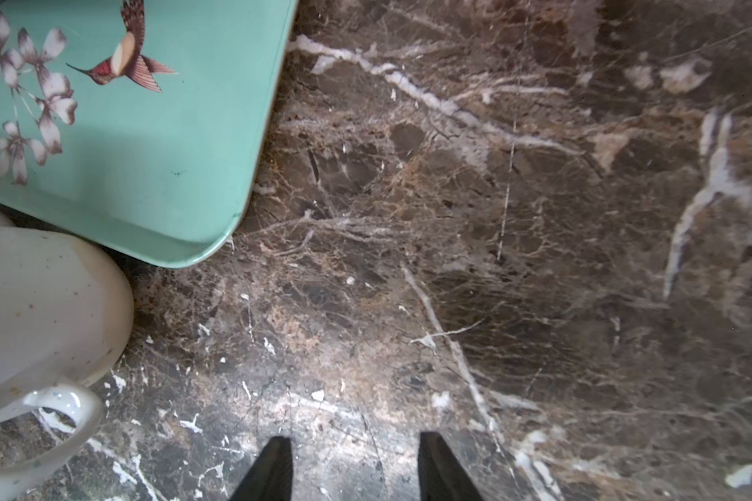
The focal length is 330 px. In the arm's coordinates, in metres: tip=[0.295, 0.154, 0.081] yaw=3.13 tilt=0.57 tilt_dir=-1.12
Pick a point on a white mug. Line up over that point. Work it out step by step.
White mug: pixel (6, 307)
Going straight down, the gripper lands at: (393, 377)
Error right in the image ≈ -0.147 m
Error up in the image ≈ 0.035 m
Image right, in the arm's axes = (cos(yaw), sin(yaw)) = (cos(3.13), sin(3.13)) = (-1.000, 0.012)
Image up, in the arm's axes = (-sin(yaw), cos(yaw)) = (-0.012, -1.000)
Move = error right * image right + error up * image up = -0.147 * (-1.000, 0.012) + 0.035 * (-0.012, -1.000) = (0.147, -0.037) m
New position = tip + move = (0.295, 0.154) + (0.147, -0.037) = (0.442, 0.117) m
Distance to move = sqrt(0.147^2 + (-0.037)^2) = 0.152 m
Already lined up (within 0.02 m)? 0.152 >= 0.02, so no
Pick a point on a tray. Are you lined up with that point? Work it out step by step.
Tray: pixel (142, 181)
Going straight down, the gripper lands at: (393, 377)
Error right in the image ≈ -0.146 m
Error up in the image ≈ 0.099 m
Image right, in the arm's axes = (cos(yaw), sin(yaw)) = (cos(3.13), sin(3.13)) = (-1.000, 0.012)
Image up, in the arm's axes = (-sin(yaw), cos(yaw)) = (-0.012, -1.000)
Move = error right * image right + error up * image up = -0.146 * (-1.000, 0.012) + 0.099 * (-0.012, -1.000) = (0.145, -0.101) m
New position = tip + move = (0.295, 0.154) + (0.145, -0.101) = (0.440, 0.053) m
Distance to move = sqrt(0.145^2 + (-0.101)^2) = 0.177 m
Lined up (within 0.02 m)? 0.177 >= 0.02, so no
